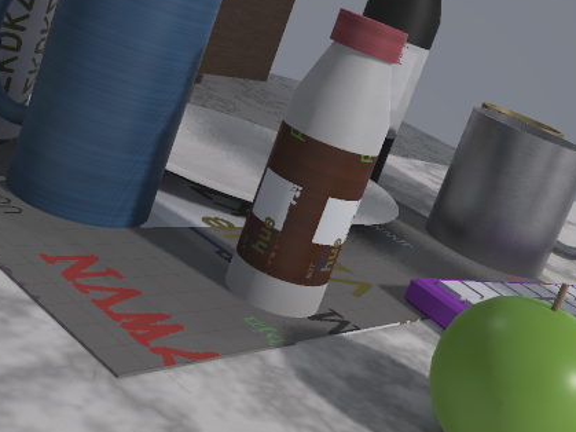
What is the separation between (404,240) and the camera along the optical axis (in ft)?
1.732

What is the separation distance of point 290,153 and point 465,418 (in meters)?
0.126

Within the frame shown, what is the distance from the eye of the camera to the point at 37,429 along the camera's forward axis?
226 millimetres

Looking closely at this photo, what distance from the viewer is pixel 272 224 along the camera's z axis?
1.109 ft

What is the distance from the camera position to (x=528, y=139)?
20.22 inches

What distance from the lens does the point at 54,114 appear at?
1.167ft

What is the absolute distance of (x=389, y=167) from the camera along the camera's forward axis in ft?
2.484

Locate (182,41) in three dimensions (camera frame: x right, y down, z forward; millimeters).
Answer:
(-45, -75, 353)

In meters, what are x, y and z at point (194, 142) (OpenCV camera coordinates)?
(-0.063, -0.050, 0.559)

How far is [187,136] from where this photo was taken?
567 mm

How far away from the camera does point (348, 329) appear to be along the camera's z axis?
1.171 ft

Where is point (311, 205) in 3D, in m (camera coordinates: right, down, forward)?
(0.010, -0.004, 0.332)

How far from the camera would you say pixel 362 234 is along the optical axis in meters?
0.505
